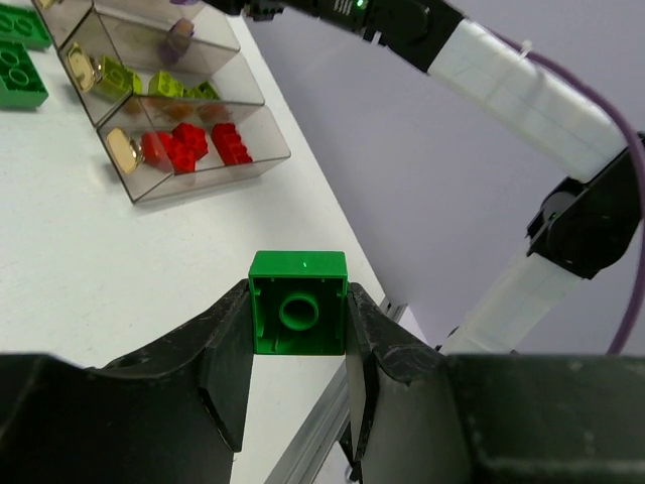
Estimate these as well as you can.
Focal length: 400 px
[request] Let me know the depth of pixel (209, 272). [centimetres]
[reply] That's 42.4 cm.
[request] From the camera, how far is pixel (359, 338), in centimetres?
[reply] 9.3 cm or so.
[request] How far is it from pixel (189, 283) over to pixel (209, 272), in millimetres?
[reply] They're about 31 mm apart.
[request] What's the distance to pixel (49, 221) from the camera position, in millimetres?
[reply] 308 mm from the camera.
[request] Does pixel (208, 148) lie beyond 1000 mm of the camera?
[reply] no
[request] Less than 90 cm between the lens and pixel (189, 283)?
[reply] yes
